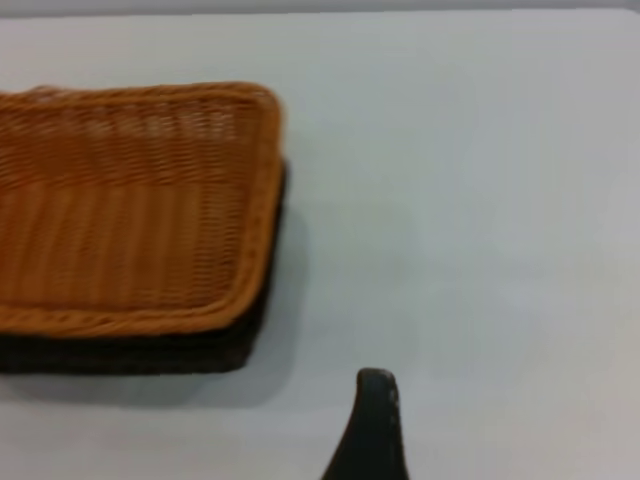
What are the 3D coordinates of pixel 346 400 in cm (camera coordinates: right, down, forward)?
(2.5, 12.3, 48.3)

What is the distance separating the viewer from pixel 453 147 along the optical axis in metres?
0.608

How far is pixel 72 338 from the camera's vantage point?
41.4 centimetres

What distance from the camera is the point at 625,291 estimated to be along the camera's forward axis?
51.0cm

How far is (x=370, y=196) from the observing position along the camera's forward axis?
0.586 meters

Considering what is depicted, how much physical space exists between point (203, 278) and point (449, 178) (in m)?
0.256

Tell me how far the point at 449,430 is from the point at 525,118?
0.330 metres

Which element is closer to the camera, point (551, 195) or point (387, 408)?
point (387, 408)

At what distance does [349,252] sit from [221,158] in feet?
0.466

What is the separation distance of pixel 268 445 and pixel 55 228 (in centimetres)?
27.2

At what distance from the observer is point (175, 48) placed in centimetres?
72.4

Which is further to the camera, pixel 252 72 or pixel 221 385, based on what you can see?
pixel 252 72

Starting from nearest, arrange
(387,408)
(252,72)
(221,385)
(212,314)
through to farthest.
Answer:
(387,408) → (212,314) → (221,385) → (252,72)

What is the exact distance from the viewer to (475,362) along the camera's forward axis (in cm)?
49.0

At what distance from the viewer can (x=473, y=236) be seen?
55.2 centimetres

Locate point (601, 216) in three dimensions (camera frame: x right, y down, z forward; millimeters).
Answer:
(257, -26, 550)

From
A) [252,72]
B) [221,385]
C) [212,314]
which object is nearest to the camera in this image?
[212,314]

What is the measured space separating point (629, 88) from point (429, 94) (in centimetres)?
20.1

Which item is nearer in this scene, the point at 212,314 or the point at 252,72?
the point at 212,314

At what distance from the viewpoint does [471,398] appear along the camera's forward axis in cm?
47.5

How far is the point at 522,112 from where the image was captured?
624 mm

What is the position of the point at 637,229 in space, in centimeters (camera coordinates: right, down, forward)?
(28.3, -1.4, 54.0)

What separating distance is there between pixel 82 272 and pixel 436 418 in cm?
31.7
